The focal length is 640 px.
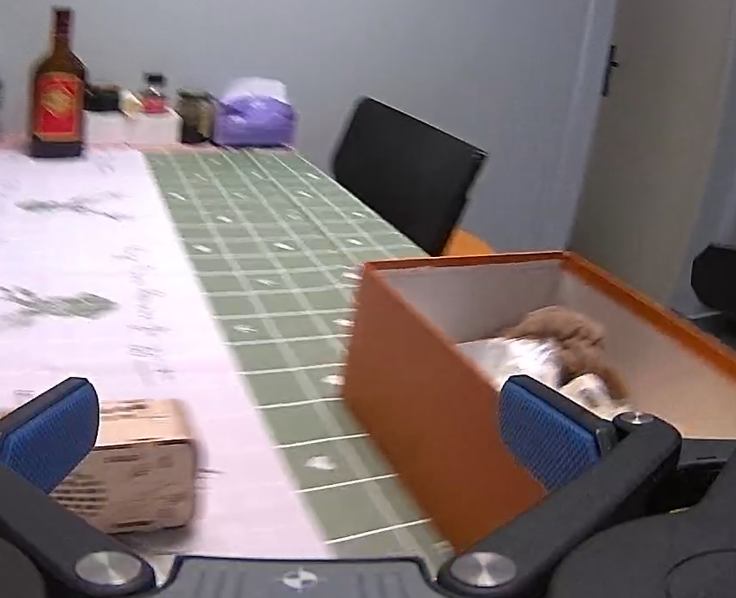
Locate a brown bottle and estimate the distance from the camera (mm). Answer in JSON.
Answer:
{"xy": [58, 87], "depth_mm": 888}

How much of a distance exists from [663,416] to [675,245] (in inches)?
91.38

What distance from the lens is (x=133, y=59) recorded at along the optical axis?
107.2 centimetres

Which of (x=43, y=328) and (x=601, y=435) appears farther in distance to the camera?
(x=43, y=328)

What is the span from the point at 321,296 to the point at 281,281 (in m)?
0.05

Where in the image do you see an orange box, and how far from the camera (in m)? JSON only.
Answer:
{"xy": [415, 387], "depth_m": 0.403}

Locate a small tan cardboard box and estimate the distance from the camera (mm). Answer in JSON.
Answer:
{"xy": [133, 464], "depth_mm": 309}

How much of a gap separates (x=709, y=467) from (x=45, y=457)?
118 millimetres

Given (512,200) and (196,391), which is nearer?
(196,391)

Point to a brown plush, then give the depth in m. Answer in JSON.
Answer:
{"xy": [561, 327], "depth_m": 0.460}

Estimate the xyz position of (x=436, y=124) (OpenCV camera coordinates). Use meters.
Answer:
(0.163, -0.398, 1.436)

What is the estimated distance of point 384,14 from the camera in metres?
1.26

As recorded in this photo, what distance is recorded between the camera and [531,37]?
1443mm

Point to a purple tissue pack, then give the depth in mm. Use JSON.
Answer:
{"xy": [255, 110], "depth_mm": 1152}

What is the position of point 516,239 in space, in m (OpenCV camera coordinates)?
(0.406, -0.156, 1.713)

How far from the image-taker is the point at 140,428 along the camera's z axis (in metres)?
0.32

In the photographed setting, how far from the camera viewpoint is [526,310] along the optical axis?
1.853ft

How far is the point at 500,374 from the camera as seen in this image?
0.41 metres

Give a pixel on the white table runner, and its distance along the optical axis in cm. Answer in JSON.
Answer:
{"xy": [56, 293], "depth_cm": 56.6}

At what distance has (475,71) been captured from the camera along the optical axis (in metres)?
1.42

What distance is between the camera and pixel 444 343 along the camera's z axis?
0.37m

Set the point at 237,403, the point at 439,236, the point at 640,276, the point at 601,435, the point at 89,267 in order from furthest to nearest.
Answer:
the point at 640,276 → the point at 439,236 → the point at 89,267 → the point at 237,403 → the point at 601,435

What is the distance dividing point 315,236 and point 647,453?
741 millimetres
